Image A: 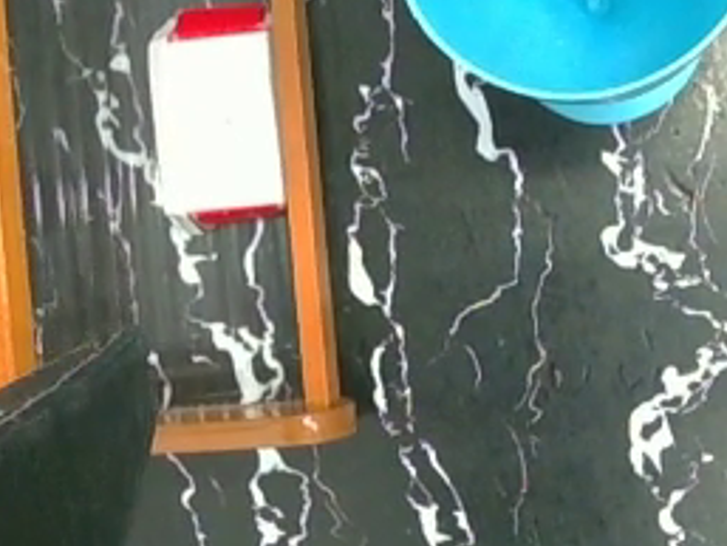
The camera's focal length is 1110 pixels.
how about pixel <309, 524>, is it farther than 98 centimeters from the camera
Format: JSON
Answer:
{"result": false}
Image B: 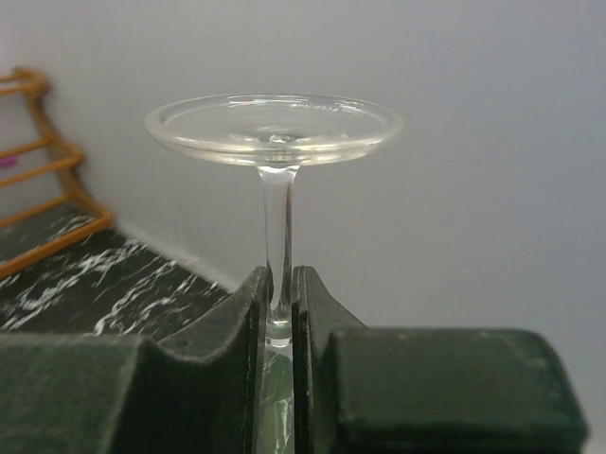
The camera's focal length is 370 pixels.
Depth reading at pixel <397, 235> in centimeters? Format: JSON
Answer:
{"result_cm": 44.4}
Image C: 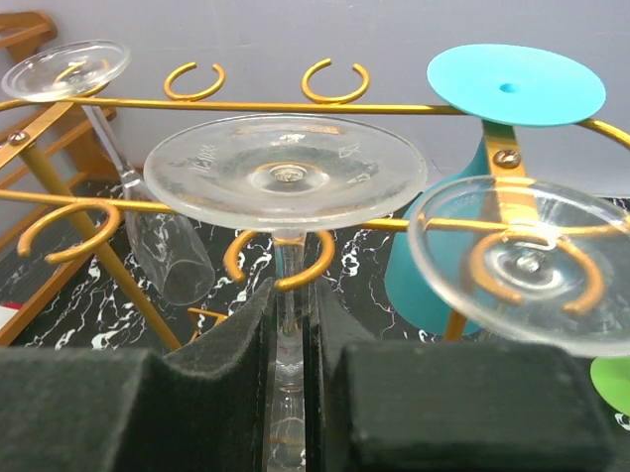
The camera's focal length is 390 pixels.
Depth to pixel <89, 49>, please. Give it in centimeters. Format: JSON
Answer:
{"result_cm": 24.3}
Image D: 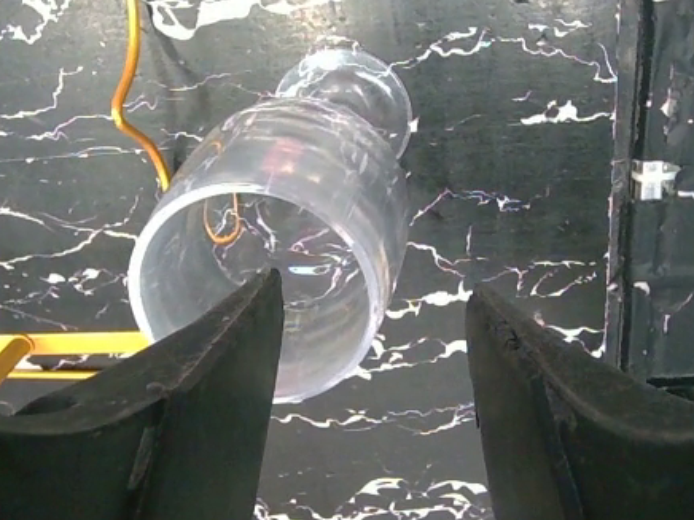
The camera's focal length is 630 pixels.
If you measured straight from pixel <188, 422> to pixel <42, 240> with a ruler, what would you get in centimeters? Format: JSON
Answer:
{"result_cm": 30.5}
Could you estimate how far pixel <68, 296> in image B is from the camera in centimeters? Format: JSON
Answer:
{"result_cm": 63.8}
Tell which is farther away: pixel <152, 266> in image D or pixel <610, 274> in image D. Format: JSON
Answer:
{"result": "pixel <610, 274> in image D"}
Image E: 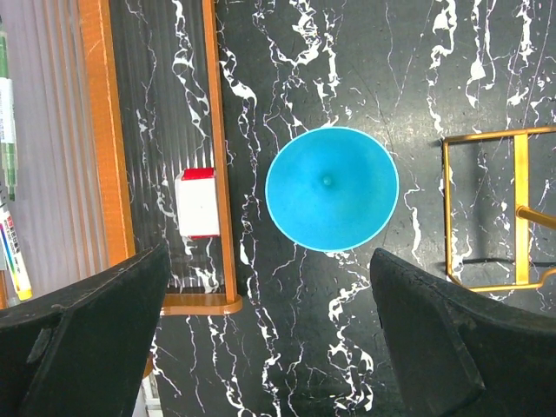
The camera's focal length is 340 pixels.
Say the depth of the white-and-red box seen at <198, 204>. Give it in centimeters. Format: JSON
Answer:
{"result_cm": 38.5}
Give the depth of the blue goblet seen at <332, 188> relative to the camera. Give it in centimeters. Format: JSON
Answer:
{"result_cm": 32.5}
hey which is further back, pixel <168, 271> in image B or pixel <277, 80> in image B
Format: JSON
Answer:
{"result": "pixel <168, 271> in image B"}
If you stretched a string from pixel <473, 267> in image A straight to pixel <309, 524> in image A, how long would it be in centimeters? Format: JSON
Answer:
{"result_cm": 12.2}
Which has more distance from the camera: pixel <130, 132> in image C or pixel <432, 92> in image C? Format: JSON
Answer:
{"result": "pixel <130, 132> in image C"}
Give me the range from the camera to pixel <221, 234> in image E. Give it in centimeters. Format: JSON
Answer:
{"result_cm": 37.7}
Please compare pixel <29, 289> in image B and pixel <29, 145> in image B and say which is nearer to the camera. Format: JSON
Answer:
{"result": "pixel <29, 289> in image B"}
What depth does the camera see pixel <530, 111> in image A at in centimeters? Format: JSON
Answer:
{"result_cm": 41.1}
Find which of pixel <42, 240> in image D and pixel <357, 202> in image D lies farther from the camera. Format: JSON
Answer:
{"result": "pixel <42, 240> in image D"}
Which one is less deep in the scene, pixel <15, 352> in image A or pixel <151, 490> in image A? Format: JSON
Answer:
{"result": "pixel <15, 352> in image A"}
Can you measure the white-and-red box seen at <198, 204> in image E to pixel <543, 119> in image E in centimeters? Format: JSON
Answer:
{"result_cm": 37.1}
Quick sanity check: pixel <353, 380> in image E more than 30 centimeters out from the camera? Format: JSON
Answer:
{"result": true}
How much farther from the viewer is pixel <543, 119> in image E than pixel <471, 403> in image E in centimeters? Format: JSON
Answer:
{"result_cm": 26.7}
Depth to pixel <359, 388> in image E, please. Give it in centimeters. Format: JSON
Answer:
{"result_cm": 41.2}
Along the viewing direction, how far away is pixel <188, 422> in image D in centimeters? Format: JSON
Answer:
{"result_cm": 8.3}
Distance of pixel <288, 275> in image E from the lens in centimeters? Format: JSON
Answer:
{"result_cm": 40.4}
